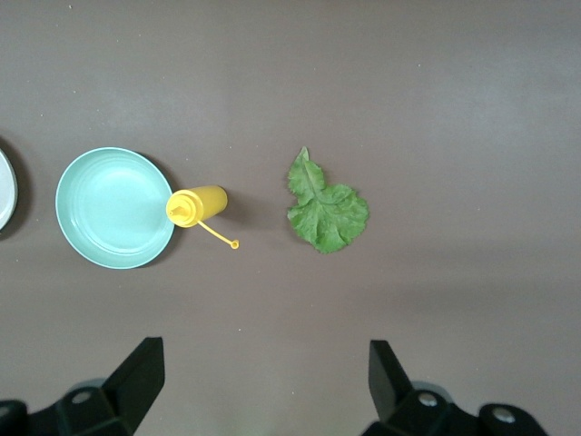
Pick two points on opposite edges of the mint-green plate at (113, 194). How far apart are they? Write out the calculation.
True span ≈ 19.8 cm
Opposite edges: (109, 147), (118, 268)
Apparent span = sqrt((118 - 109)^2 + (268 - 147)^2) = 121 px
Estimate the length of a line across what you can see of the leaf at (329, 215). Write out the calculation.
True span ≈ 14.1 cm
Opposite edges: (289, 180), (354, 237)
Apparent span = sqrt((354 - 289)^2 + (237 - 180)^2) = 86 px
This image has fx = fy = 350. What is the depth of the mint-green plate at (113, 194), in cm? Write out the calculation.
Depth = focal length * true span / apparent span = 350 * 19.8 / 121 = 57.3 cm
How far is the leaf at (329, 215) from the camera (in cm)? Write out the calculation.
Depth = focal length * true span / apparent span = 350 * 14.1 / 86 = 57.4 cm
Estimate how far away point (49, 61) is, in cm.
55.6
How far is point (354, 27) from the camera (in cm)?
52.6
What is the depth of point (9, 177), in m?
0.572
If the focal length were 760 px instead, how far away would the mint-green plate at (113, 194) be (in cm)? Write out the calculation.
Depth = focal length * true span / apparent span = 760 * 19.8 / 121 = 124.4 cm
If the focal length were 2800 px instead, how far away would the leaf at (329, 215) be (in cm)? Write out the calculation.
Depth = focal length * true span / apparent span = 2800 * 14.1 / 86 = 459.1 cm
